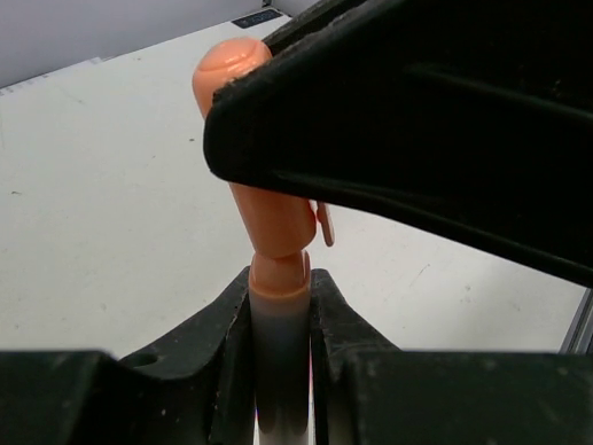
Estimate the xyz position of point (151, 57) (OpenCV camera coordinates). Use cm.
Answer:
(-22.1, -25.1, 69.1)

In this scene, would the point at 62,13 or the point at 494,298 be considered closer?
the point at 494,298

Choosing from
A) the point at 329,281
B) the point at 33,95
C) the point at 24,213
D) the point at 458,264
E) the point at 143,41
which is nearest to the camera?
the point at 329,281

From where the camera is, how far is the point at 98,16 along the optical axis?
0.660m

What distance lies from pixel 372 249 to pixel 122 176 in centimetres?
29.6

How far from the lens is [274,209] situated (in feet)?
0.286

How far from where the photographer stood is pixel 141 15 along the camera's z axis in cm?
71.3

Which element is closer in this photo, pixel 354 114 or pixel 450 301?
pixel 354 114

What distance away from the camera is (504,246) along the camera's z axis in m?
0.074

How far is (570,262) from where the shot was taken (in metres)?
0.073

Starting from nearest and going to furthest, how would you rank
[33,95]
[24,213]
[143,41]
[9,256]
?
[9,256], [24,213], [33,95], [143,41]

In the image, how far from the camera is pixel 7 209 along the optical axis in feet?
1.512

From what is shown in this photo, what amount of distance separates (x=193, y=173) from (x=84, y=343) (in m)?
0.230

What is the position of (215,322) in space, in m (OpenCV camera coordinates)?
(-0.017, 0.022, 0.097)

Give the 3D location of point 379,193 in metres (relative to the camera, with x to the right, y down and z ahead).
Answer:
(0.014, -0.005, 0.076)

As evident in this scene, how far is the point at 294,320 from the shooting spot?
0.104m

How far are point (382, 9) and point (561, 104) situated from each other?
2.9cm

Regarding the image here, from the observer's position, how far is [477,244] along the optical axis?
7.6 centimetres

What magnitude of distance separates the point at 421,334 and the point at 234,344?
379mm

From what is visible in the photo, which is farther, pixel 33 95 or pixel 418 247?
pixel 33 95

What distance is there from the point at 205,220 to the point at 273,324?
40.1cm

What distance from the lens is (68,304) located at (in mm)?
403

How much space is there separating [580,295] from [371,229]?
24.9 centimetres
